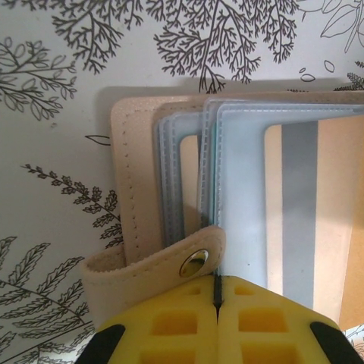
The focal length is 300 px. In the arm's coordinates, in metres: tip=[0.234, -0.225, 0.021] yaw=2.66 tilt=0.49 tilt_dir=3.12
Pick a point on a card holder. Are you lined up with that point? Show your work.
Card holder: at (137, 190)
Spot straight below the gripper: (203, 275)
Gap right in the picture ≈ -0.021 m
Gap up in the picture ≈ 0.034 m
Picture right, in the arm's axes = (cos(yaw), sin(yaw)) = (cos(2.66), sin(2.66)) = (-0.886, 0.463)
Picture up, in the arm's axes = (-sin(yaw), cos(yaw)) = (-0.463, -0.886)
Move = gap right × picture right + gap up × picture up = -0.021 × (-0.886, 0.463) + 0.034 × (-0.463, -0.886) = (0.003, -0.040) m
Target = tip + move = (0.234, -0.225) + (0.003, -0.040) = (0.237, -0.265) m
Length of the move = √(0.003² + (-0.040)²) = 0.040 m
Lined up (within 0.02 m)? 0.040 ≥ 0.02, so no
